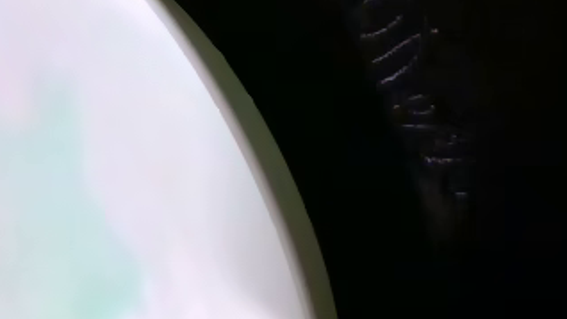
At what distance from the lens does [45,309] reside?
0.135 meters

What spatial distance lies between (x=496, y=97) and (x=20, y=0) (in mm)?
97

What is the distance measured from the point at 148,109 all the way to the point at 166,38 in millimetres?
14

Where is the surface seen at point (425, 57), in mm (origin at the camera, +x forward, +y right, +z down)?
(85, 21, -15)

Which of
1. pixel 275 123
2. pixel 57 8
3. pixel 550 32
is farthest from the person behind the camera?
pixel 57 8

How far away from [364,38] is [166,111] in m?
0.040

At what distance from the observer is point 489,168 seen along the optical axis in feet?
0.267

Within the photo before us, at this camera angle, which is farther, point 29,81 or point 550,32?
point 29,81

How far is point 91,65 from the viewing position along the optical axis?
0.116 metres

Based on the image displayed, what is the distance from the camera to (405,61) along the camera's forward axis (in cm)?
8.6

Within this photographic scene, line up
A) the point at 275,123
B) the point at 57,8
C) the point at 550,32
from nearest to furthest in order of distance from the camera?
the point at 550,32 < the point at 275,123 < the point at 57,8

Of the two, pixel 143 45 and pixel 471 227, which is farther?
pixel 143 45

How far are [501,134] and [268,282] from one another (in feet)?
0.154

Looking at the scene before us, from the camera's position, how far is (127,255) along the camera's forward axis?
0.392 ft

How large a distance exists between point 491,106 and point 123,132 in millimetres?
69

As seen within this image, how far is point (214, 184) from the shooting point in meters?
0.105

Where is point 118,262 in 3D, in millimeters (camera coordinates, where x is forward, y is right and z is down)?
(121, -34, 21)

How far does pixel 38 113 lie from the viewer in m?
0.127

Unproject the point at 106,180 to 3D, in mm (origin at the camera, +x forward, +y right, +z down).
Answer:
(120, -35, 4)

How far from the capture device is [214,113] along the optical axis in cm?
10.3

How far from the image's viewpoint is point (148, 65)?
0.109 metres

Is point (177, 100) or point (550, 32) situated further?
point (177, 100)
